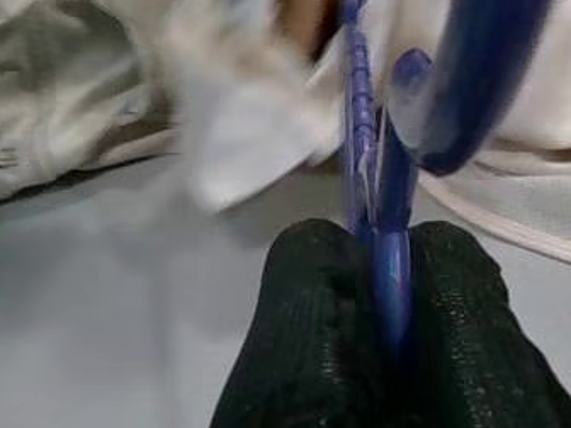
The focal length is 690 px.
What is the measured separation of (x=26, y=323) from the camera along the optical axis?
0.290m

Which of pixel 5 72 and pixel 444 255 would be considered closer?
pixel 444 255

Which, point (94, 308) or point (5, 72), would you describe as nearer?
point (94, 308)

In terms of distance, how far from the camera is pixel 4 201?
36.3 centimetres

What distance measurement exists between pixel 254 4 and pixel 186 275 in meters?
0.120

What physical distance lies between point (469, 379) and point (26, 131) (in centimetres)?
34.7

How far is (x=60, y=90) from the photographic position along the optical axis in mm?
390

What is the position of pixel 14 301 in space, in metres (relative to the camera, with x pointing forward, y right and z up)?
(0.301, -0.116, -0.037)

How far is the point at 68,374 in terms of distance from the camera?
0.871ft

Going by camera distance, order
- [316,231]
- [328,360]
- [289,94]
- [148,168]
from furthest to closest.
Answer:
1. [148,168]
2. [289,94]
3. [316,231]
4. [328,360]

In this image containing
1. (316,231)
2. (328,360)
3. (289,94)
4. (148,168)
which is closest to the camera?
(328,360)

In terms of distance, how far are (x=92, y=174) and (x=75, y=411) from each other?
15.8 centimetres

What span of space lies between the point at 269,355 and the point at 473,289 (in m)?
0.023

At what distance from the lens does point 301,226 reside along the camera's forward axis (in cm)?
8.4

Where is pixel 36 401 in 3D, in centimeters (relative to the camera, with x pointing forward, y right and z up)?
(25.7, -9.1, -6.8)

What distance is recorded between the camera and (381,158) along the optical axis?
0.246 ft

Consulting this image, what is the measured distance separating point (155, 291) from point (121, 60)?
0.163 meters

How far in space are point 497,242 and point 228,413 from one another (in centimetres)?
26.0

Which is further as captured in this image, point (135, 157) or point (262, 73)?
point (135, 157)

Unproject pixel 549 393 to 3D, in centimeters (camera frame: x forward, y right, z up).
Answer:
(6.3, 2.4, -1.7)

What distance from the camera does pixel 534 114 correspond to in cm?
31.0

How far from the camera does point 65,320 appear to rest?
289 millimetres

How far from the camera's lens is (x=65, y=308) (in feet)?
0.968
